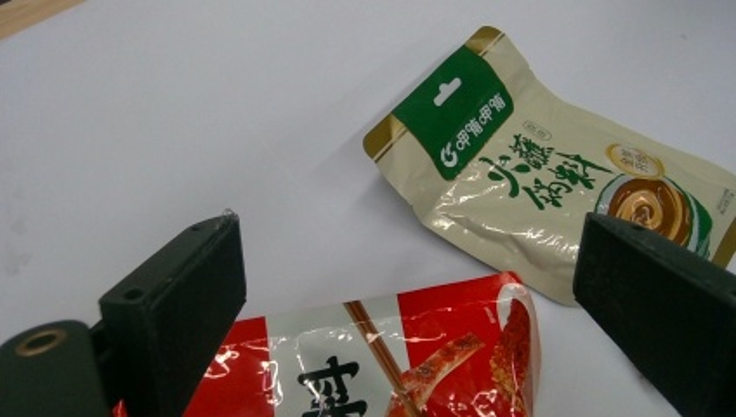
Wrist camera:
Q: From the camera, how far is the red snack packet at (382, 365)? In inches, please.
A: 5.9 inches
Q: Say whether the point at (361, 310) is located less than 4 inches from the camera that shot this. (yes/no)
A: no
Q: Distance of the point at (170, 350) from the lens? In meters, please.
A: 0.066 meters
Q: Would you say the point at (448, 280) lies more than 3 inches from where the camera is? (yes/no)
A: yes
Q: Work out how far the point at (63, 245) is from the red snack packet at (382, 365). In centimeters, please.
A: 17.6 centimeters
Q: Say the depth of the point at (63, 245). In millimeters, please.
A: 195 millimeters
